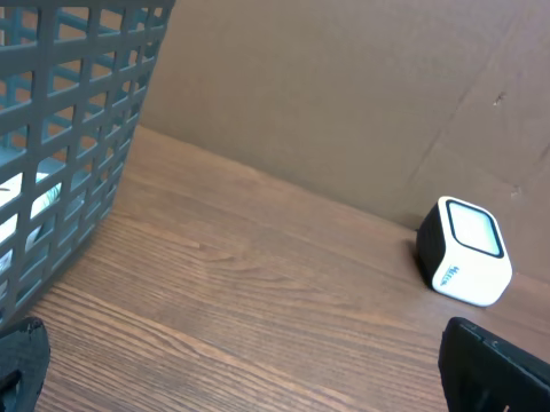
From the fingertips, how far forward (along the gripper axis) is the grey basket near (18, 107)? 74 millimetres
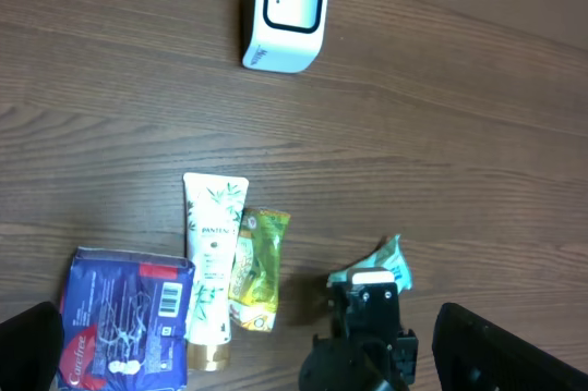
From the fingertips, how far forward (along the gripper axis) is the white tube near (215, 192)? 303 millimetres
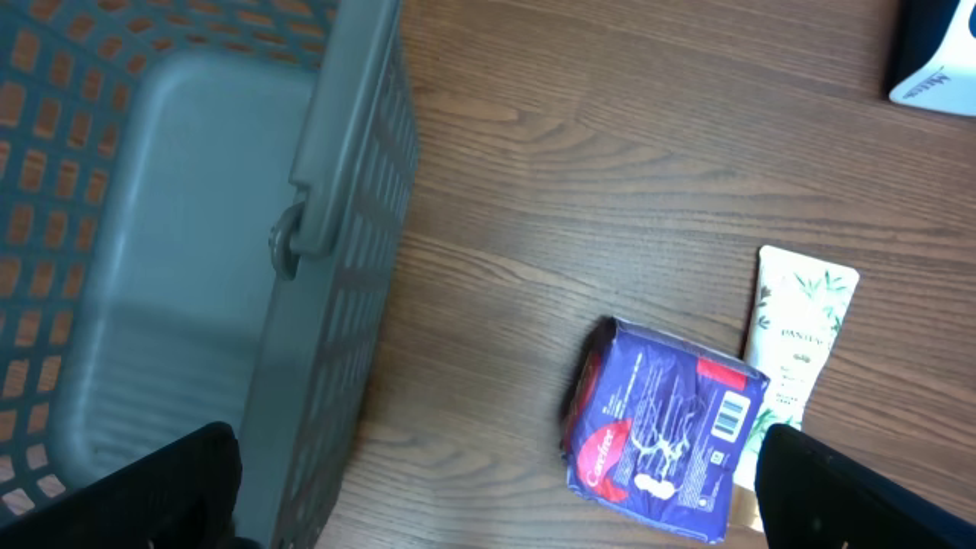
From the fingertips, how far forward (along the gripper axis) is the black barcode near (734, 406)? 203 millimetres
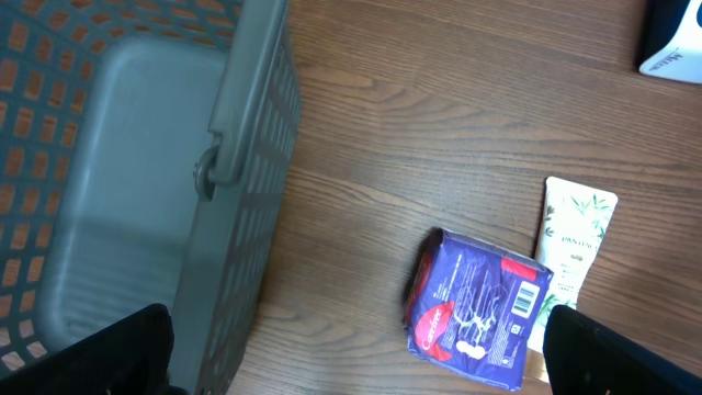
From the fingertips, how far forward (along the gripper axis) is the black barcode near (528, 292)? 203 millimetres
